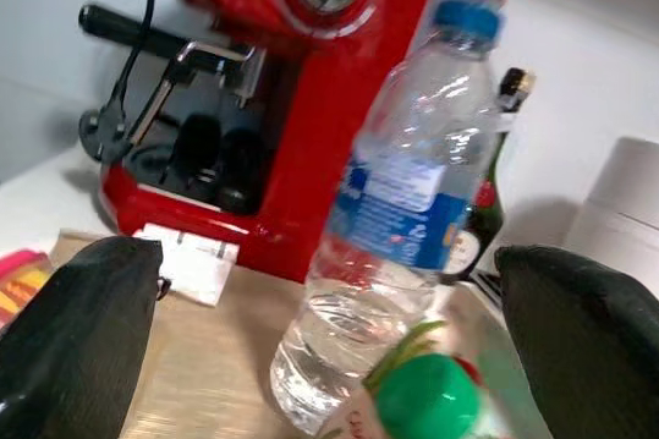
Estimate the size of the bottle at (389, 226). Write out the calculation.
Actual size ~ 21.7 cm
Endpoints: (305, 431), (481, 7)
Size in the image = sqrt((481 - 305)**2 + (431 - 7)**2) = 459 px
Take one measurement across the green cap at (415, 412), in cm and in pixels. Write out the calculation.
Actual size ~ 3.0 cm
Endpoints: (387, 433), (467, 375)
Size in the image = sqrt((467 - 387)**2 + (433 - 375)**2) = 99 px
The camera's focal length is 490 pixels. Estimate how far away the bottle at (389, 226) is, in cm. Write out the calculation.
Distance from the camera = focal length * actual size / size in the image = 490 * 21.7 / 459 = 23.2 cm
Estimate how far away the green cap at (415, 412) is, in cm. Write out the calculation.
Distance from the camera = focal length * actual size / size in the image = 490 * 3.0 / 99 = 14.8 cm
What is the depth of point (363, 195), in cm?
22.4
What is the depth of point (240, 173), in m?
0.467
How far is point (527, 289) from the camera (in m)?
0.090
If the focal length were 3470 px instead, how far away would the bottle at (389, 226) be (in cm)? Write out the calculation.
Distance from the camera = focal length * actual size / size in the image = 3470 * 21.7 / 459 = 164.1 cm
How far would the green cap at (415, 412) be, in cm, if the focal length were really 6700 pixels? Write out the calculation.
Distance from the camera = focal length * actual size / size in the image = 6700 * 3.0 / 99 = 203.0 cm
